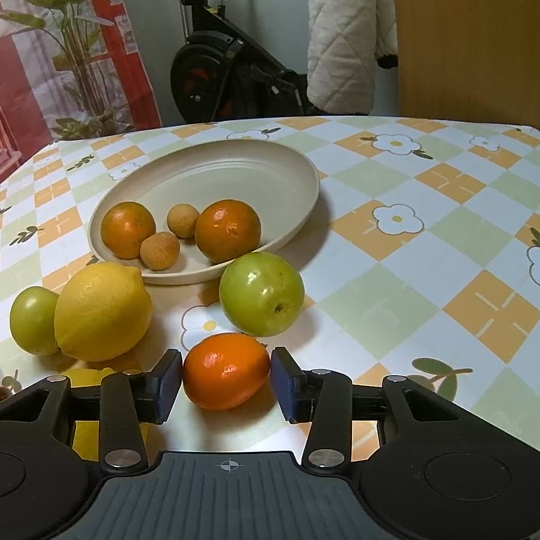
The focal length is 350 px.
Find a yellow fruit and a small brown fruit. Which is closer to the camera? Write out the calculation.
Yellow fruit: at (103, 306), depth ≈ 18.2 cm
Small brown fruit: at (160, 250), depth ≈ 24.1 cm
Compare the depths: 18.2 < 24.1
Closer: yellow fruit
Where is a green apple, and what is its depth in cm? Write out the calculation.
Position in the image: (260, 289)
Edges: (231, 263), (292, 324)
Span in pixels = √((292 - 231)² + (324 - 263)²) = 86 px
True span ≈ 4.7 cm
Depth = focal length · true span / span in pixels = 350 · 4.7 / 86 = 19.1 cm
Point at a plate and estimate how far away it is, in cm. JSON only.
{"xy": [265, 174], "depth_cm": 31.3}
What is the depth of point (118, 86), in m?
0.996
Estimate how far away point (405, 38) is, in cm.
41.9
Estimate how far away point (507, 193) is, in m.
0.239
